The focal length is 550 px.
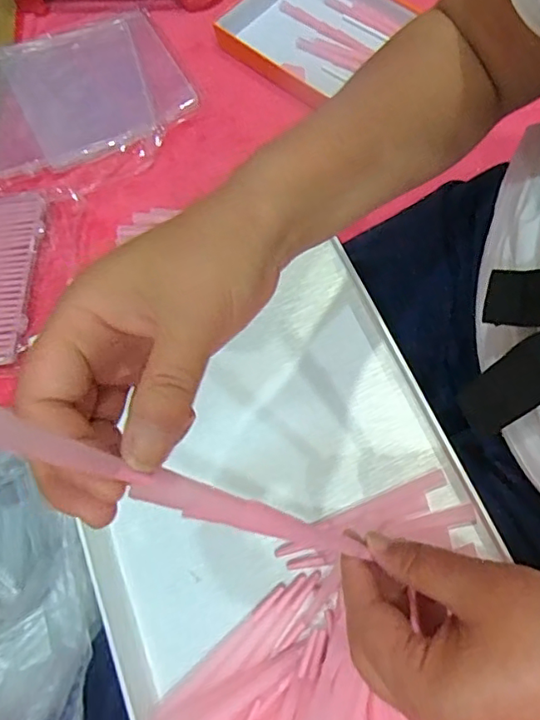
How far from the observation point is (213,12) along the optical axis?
76.7cm

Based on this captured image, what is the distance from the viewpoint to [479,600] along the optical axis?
10.01 inches

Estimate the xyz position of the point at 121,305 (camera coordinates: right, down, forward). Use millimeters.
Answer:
(-55, -24, 226)

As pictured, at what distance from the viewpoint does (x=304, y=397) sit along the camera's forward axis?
425mm

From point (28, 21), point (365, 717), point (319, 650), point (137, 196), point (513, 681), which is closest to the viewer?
point (513, 681)

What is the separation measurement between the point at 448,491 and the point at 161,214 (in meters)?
0.458

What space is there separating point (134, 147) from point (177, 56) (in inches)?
6.62

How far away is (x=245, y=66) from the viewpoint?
0.697 metres

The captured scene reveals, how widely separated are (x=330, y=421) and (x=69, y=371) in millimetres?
228

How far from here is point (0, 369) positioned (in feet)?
2.087

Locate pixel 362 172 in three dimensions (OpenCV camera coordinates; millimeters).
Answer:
(50, -101, 277)

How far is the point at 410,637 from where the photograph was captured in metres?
0.265

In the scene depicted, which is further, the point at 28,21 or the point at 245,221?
the point at 28,21

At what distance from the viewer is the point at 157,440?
213 mm

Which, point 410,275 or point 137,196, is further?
point 137,196

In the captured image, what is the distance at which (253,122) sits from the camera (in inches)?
27.19

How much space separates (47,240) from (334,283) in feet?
1.273

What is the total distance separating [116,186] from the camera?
69.2 centimetres

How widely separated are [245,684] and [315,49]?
0.707 meters

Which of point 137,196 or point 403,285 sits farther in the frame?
point 137,196

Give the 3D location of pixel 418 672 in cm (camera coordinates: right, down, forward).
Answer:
(6.6, 12.7, 25.0)

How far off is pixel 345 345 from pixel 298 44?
0.513 metres

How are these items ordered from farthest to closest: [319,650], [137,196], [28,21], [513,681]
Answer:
[28,21]
[137,196]
[319,650]
[513,681]
